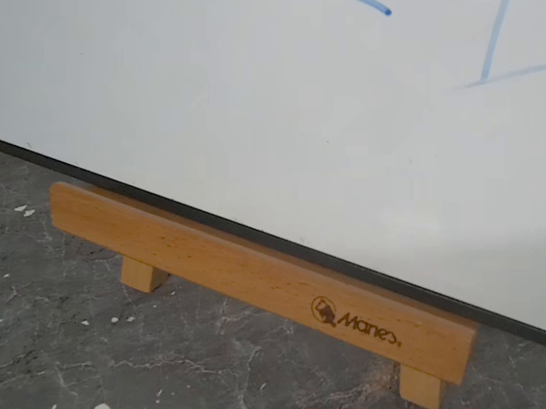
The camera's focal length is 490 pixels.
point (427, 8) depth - 15.2 centimetres
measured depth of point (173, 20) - 20.9 centimetres
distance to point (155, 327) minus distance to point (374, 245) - 7.3 centimetres
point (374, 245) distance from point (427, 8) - 7.9 centimetres
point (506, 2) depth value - 13.8 centimetres
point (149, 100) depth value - 22.7 centimetres
